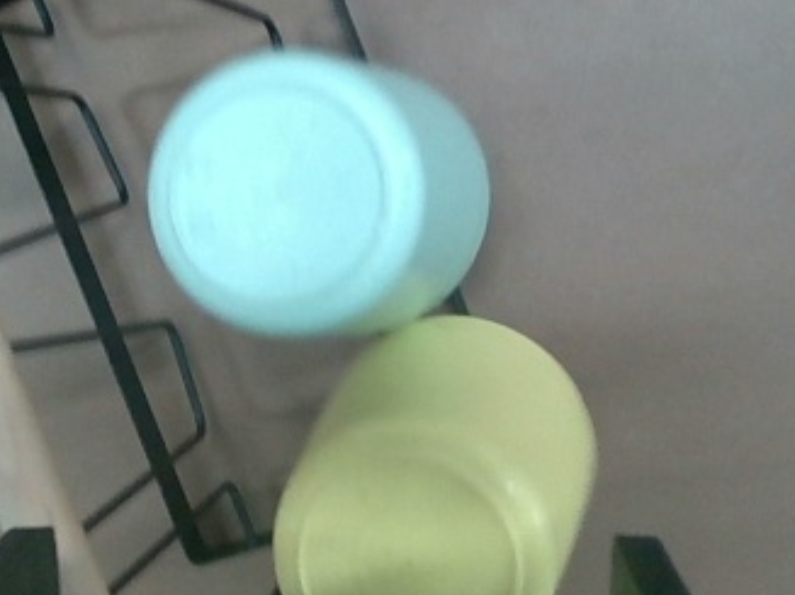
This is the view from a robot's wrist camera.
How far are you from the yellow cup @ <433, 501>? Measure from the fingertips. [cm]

2.0 cm

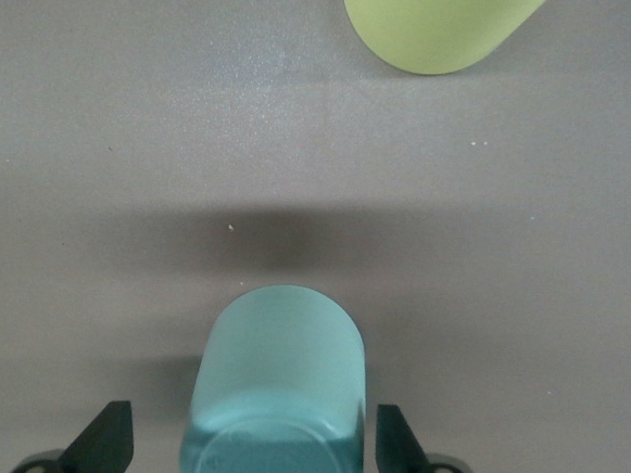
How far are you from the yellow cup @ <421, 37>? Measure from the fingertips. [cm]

15.0 cm

